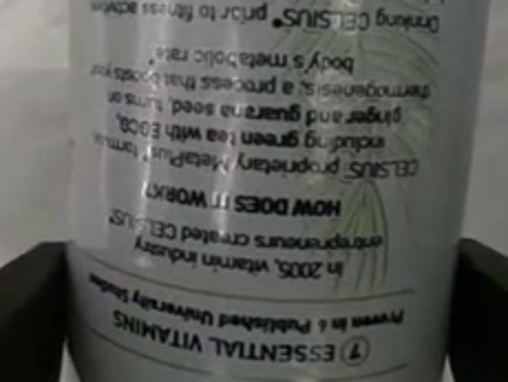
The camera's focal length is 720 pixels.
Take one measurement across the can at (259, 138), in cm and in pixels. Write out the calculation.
True size ≈ 4.7 cm
Opposite edges: (74, 137), (472, 140)
Size in pixels = √((472 − 74)² + (140 − 137)²) = 398 px
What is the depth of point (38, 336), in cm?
8.8
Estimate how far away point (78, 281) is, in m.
0.089
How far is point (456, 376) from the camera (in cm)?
9.4
